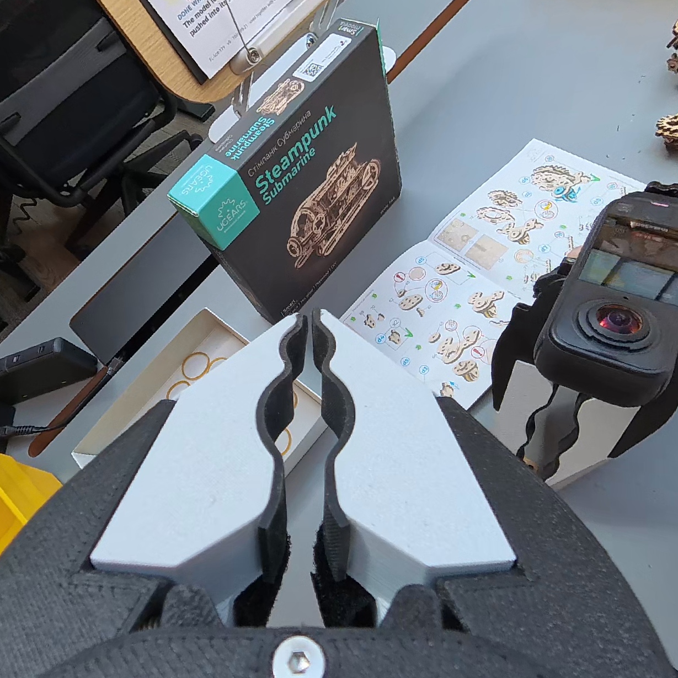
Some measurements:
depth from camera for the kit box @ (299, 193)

Its depth is about 35.1 cm.

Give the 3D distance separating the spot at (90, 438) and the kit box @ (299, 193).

The distance is about 29.5 cm.

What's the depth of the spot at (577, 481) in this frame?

I'd estimate 32.2 cm.

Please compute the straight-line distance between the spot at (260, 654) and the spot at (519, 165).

About 48.9 cm apart.

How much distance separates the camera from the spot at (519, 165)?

Looks like 45.5 cm.

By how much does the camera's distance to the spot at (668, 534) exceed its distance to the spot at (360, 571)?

22.6 cm, approximately.

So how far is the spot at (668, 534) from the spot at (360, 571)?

Just about 32.0 cm.

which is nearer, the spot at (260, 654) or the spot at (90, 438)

Closer: the spot at (260, 654)

